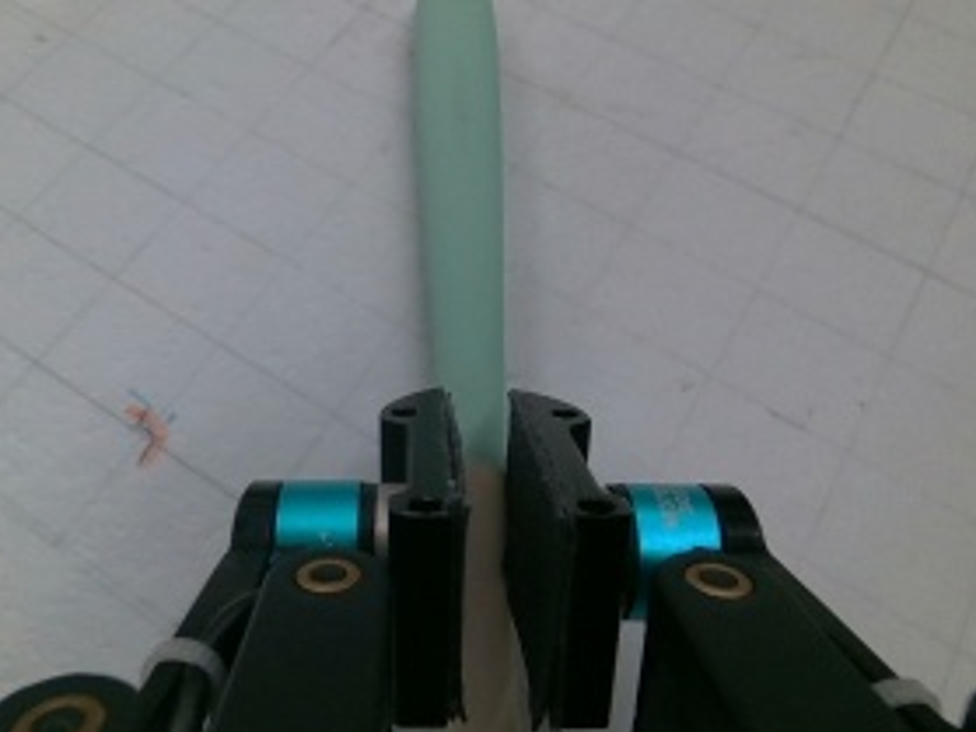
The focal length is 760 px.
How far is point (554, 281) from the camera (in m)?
0.13
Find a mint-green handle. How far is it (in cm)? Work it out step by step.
Position in the image: (460, 148)
Edge pixels: (425, 233), (502, 232)
Apparent span = sqrt((502 - 425)^2 + (233 - 232)^2) = 77 px
Actual span: about 1.3 cm
Distance = focal length * actual span / apparent span = 760 * 1.3 / 77 = 12.8 cm
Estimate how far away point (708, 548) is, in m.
0.07
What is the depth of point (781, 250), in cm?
13.3
